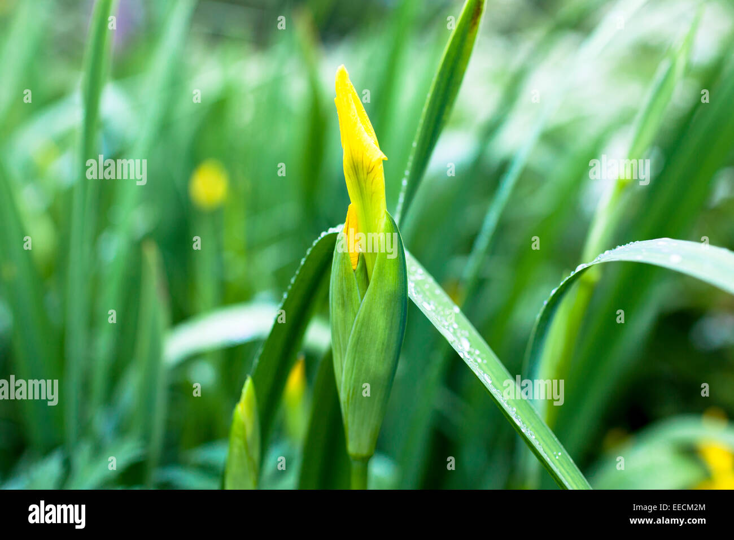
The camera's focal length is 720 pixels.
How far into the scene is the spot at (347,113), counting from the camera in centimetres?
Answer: ~17.2 cm.
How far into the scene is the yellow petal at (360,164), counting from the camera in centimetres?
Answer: ~17.3 cm.
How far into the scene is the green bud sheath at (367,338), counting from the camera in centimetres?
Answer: ~18.2 cm.
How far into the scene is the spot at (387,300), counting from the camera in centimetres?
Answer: ~17.9 cm.
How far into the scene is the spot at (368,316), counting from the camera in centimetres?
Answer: ~18.0 cm.
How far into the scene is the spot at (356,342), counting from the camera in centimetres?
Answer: ~18.3 cm.
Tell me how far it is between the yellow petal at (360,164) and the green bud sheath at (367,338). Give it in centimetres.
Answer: ~4.4 cm.
